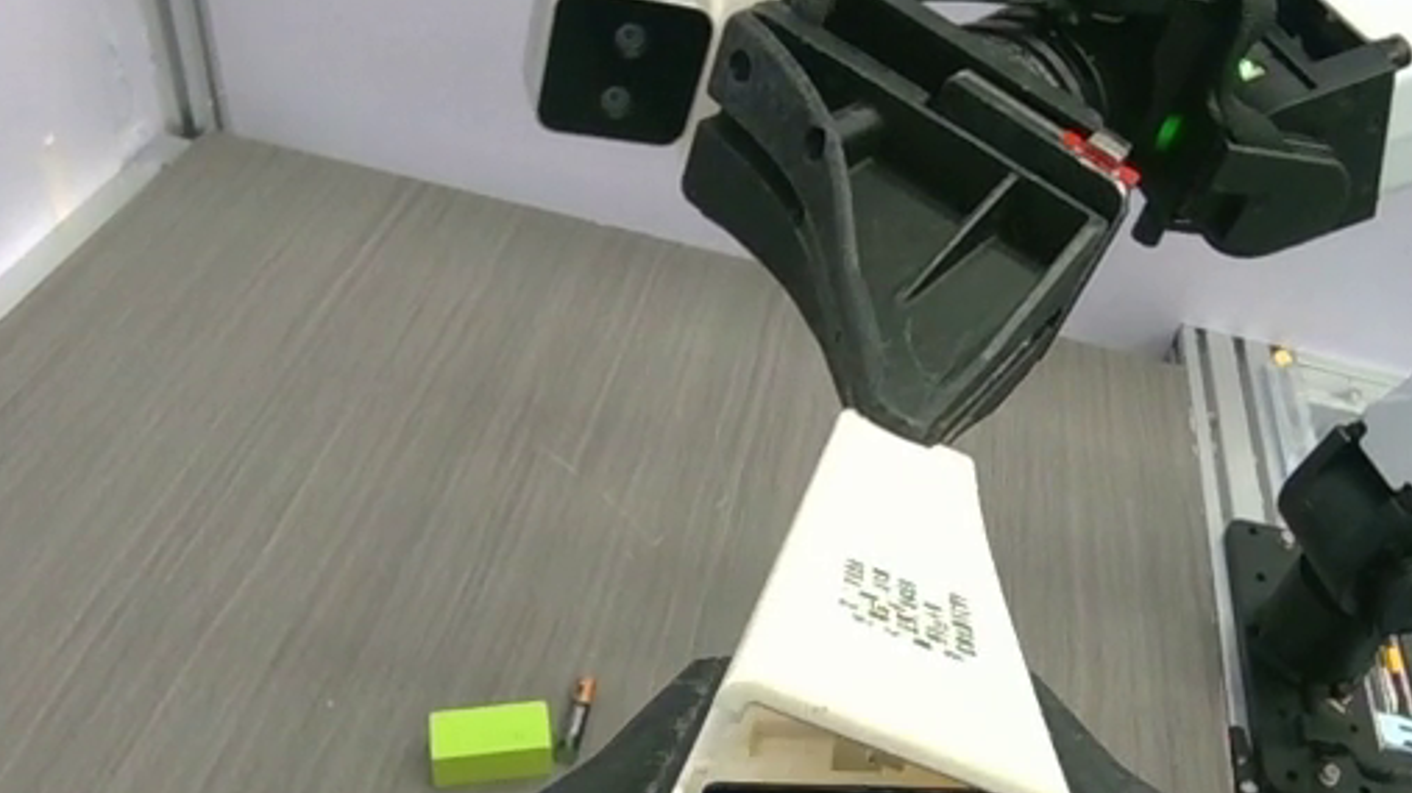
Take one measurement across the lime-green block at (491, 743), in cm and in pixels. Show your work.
True span ≈ 5.1 cm
Edge pixels: (429, 750), (551, 737)
Apparent span = √((551 − 429)² + (750 − 737)²) = 123 px
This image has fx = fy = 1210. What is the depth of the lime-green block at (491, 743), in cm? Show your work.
Depth = focal length × true span / apparent span = 1210 × 5.1 / 123 = 50.2 cm
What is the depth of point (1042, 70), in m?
0.312
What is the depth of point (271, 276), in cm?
73.6
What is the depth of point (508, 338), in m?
0.741
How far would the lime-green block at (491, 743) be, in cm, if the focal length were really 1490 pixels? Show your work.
Depth = focal length × true span / apparent span = 1490 × 5.1 / 123 = 61.8 cm
